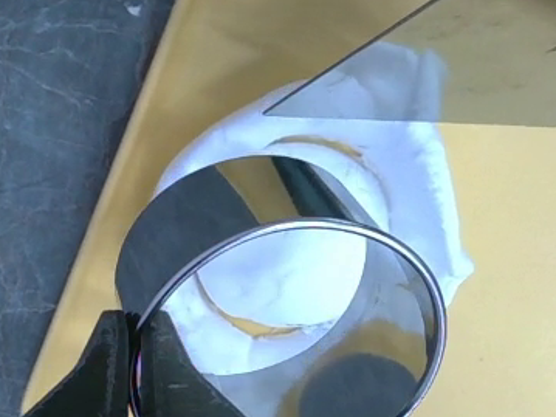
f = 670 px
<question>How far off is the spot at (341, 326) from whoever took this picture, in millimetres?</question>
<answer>around 174 mm</answer>
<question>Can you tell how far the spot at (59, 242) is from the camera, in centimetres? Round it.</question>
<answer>around 22 cm</answer>
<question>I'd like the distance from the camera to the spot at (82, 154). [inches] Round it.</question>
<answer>around 8 in</answer>
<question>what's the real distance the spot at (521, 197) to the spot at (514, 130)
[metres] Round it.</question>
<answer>around 0.02 m</answer>
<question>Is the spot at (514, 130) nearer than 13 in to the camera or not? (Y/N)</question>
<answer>Y</answer>
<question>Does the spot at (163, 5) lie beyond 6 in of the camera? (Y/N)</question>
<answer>Y</answer>
